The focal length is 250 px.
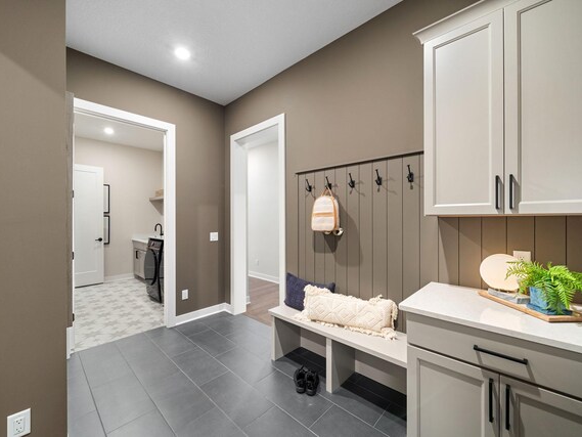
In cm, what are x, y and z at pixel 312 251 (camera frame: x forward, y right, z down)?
(242, 20, 31)

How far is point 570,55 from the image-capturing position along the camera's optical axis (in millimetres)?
1074

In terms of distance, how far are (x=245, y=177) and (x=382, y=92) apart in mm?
2063

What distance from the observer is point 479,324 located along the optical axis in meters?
1.05

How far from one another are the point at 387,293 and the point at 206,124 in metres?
2.96

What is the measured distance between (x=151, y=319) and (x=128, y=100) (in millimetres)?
2563

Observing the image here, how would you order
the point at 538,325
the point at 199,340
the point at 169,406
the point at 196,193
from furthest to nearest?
1. the point at 196,193
2. the point at 199,340
3. the point at 169,406
4. the point at 538,325

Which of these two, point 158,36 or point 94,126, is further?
point 94,126

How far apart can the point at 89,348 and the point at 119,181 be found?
3.81m

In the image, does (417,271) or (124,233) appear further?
(124,233)

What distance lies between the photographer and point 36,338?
1.22 m

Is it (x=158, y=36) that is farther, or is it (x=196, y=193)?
(x=196, y=193)

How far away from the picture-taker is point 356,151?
6.87 ft

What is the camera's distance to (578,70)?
41.6 inches

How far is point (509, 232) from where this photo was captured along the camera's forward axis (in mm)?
1430

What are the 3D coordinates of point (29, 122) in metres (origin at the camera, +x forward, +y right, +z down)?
(1.20, -1.24, -0.46)

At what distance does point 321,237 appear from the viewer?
2334 millimetres

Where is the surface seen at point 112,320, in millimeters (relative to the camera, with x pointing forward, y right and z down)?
(3133, -2219, 1266)

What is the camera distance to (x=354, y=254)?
2103 mm

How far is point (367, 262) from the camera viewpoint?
2.01m

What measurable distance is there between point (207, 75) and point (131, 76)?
2.62ft

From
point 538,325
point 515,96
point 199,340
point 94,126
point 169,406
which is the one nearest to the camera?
point 538,325

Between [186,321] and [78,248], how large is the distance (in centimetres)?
314
